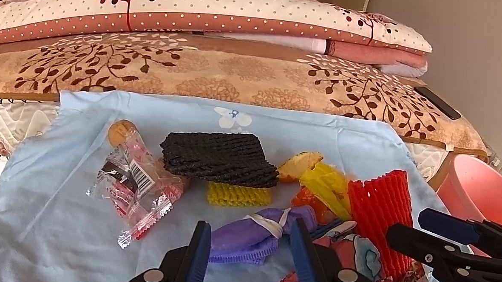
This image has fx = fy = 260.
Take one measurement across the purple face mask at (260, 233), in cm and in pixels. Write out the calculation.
Real size ≈ 3.3 cm
Endpoints: (252, 214), (269, 254)
Size in the image = sqrt((269 - 252)^2 + (254 - 214)^2) = 43 px
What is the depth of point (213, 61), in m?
0.469
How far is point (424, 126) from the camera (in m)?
0.483
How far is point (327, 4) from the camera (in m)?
0.559
